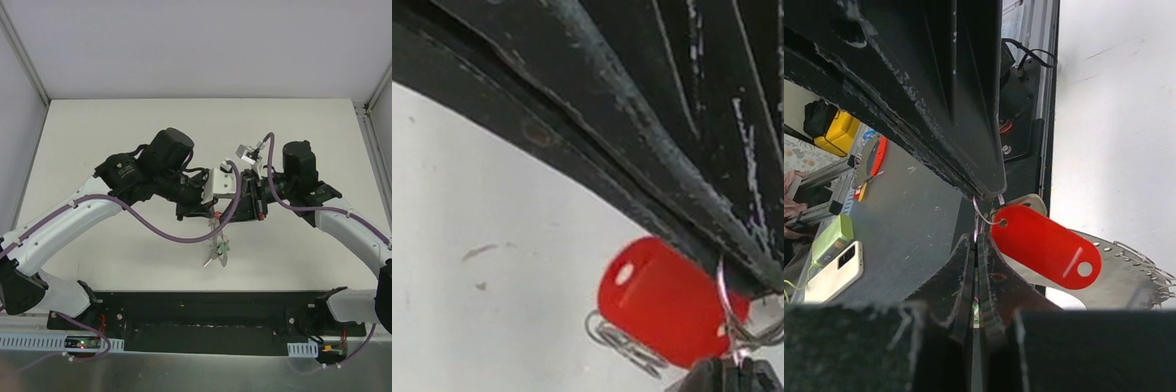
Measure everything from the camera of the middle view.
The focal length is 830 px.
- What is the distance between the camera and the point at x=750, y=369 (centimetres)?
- Maybe 13.2 cm.
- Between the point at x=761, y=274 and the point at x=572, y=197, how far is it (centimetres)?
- Approximately 25.6 cm.
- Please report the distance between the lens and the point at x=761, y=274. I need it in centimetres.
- Maybe 14.8 cm.
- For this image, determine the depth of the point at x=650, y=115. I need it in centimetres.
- Looks like 13.5 cm.
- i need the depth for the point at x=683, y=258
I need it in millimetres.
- 155 mm.
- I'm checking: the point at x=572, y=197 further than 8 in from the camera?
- yes
